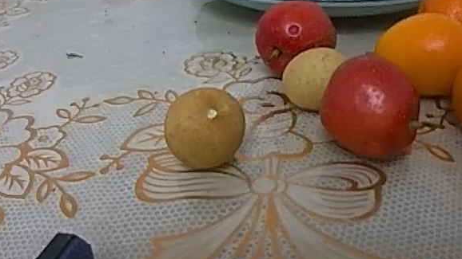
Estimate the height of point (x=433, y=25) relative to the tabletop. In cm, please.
about 3.0 cm

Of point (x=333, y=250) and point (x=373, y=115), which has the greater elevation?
point (x=373, y=115)

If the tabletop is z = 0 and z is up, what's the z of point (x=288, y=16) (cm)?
about 2.7 cm

